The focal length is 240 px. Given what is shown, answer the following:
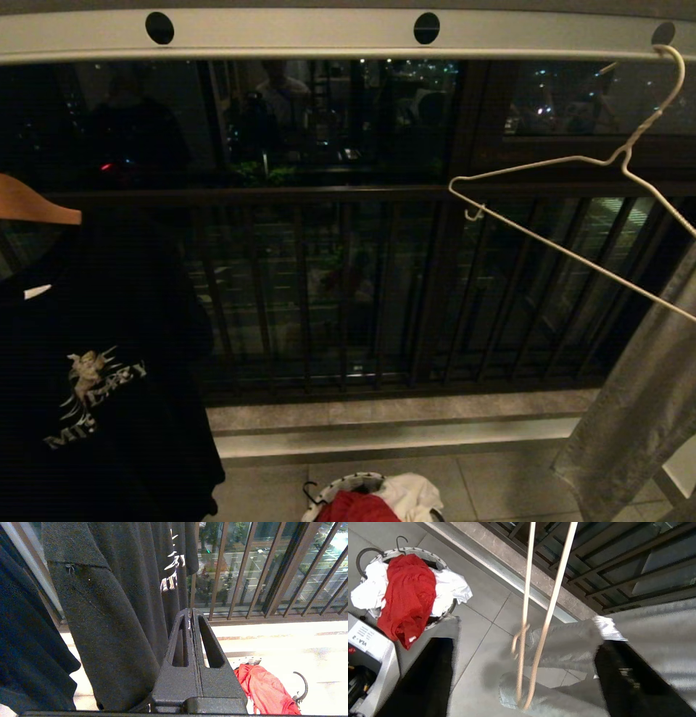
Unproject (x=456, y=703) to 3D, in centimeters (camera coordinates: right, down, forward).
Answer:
(-39.2, 50.3, 138.8)

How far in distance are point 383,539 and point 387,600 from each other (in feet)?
1.849

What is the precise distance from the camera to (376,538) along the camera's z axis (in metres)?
1.305

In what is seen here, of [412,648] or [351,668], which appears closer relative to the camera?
[351,668]

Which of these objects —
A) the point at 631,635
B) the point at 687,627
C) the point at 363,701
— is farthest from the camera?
the point at 363,701

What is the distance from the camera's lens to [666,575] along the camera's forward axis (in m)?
1.036

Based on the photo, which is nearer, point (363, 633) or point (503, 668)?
point (363, 633)

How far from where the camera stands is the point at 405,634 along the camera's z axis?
100.5 centimetres

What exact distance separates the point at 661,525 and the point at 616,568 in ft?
0.956

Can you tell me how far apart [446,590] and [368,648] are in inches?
17.29

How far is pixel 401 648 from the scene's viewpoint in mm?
1304

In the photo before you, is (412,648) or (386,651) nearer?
(386,651)

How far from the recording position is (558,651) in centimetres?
83.8

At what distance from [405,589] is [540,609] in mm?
888

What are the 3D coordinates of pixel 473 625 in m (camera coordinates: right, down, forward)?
(-0.303, 0.040, 1.473)

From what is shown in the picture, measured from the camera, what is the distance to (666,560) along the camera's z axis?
37.69 inches

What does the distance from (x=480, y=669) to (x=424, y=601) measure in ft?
2.061

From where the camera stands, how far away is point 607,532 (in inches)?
37.65

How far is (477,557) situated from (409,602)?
0.579 m

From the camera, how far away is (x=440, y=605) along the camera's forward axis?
3.387ft

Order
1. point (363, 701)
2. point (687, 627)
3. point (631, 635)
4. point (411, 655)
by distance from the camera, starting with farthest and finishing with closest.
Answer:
1. point (411, 655)
2. point (363, 701)
3. point (631, 635)
4. point (687, 627)

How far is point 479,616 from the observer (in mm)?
1493

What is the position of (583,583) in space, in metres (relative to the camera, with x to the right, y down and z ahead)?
(0.333, -0.191, 1.330)
